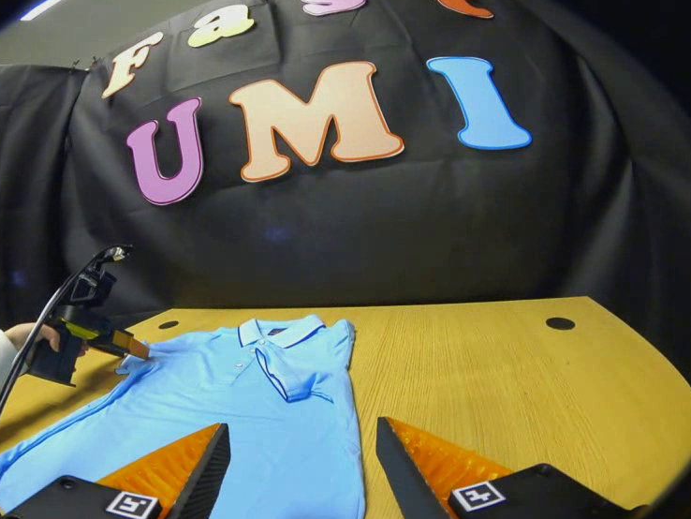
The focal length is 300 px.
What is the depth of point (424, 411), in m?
0.276
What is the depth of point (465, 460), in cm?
9.0
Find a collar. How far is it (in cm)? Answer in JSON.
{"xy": [298, 328], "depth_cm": 54.7}
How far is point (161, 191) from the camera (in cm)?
70.3
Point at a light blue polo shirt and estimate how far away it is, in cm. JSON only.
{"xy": [257, 377], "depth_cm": 40.8}
